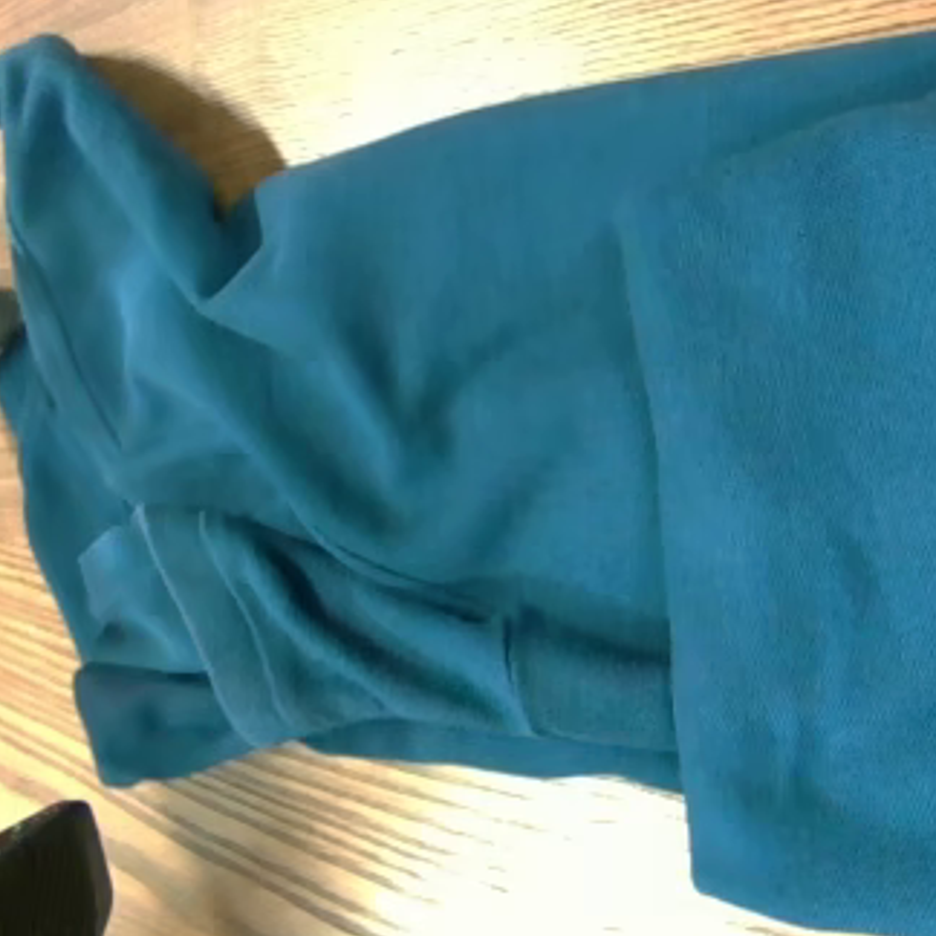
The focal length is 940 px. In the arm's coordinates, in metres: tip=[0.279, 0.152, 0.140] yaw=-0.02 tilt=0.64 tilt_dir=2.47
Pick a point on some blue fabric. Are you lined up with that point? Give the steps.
Blue fabric: at (746, 434)
Where the gripper would land if lowered straight down: (880, 638)
Error right in the image ≈ -0.030 m
Error up in the image ≈ 0.045 m
Image right, in the arm's axes = (cos(yaw), sin(yaw)) = (cos(-0.02), sin(-0.02)) = (1.000, -0.020)
Image up, in the arm's axes = (-sin(yaw), cos(yaw)) = (0.020, 1.000)
Move = error right × image right + error up × image up = -0.030 × (1.000, -0.020) + 0.045 × (0.020, 1.000) = (-0.029, 0.046) m
Target = tip + move = (0.279, 0.152) + (-0.029, 0.046) = (0.250, 0.198) m
Distance to move = √((-0.029)² + 0.046²) = 0.054 m
Lined up (within 0.02 m)? 0.054 ≥ 0.02, so no
